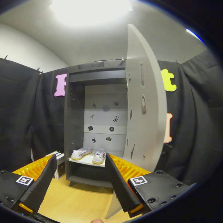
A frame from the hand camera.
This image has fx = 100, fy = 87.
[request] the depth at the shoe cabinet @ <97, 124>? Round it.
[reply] The depth at the shoe cabinet @ <97, 124> is 0.79 meters.
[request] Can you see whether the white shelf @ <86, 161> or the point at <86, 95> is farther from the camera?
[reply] Of the two, the white shelf @ <86, 161> and the point at <86, 95>, the farther is the point at <86, 95>.
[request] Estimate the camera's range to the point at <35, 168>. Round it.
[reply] Looking through the camera, the point at <35, 168> is about 0.08 meters away.
